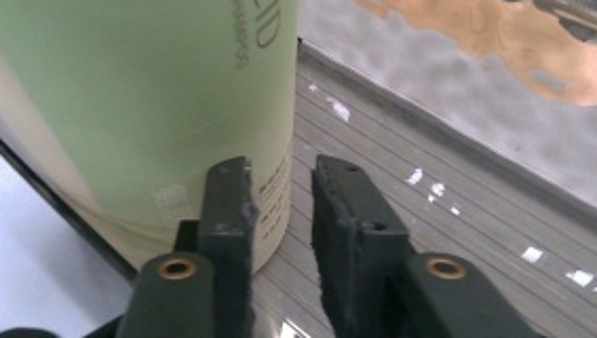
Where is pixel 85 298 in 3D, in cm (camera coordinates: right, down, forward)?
(-8.5, 5.2, 17.3)

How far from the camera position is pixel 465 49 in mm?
193

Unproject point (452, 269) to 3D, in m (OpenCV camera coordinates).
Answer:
(0.023, 0.015, 0.073)

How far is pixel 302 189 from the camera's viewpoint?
0.203 m

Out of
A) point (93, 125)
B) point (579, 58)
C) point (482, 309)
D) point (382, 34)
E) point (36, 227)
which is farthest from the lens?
point (382, 34)

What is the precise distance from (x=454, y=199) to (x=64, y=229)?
16.8 centimetres

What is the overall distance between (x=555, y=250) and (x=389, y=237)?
0.476 feet

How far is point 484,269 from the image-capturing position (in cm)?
18.7

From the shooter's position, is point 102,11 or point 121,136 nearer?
point 102,11

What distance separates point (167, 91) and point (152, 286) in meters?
0.038

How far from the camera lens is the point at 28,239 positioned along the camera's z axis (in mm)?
185

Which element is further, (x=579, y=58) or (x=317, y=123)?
(x=317, y=123)

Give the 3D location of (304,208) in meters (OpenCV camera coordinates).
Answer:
(0.002, 0.017, 0.198)

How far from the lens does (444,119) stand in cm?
22.2

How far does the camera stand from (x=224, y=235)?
0.073 metres

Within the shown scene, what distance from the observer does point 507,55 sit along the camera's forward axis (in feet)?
0.600

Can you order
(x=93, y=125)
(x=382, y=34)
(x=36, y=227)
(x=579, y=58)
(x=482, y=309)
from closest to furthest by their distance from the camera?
(x=482, y=309)
(x=93, y=125)
(x=579, y=58)
(x=36, y=227)
(x=382, y=34)

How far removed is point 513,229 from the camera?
0.645ft

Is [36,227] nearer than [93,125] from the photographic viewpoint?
No

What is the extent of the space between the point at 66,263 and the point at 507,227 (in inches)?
7.14

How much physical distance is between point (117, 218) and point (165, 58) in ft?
0.169

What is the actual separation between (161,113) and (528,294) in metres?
0.158

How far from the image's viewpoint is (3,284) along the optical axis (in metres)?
0.174
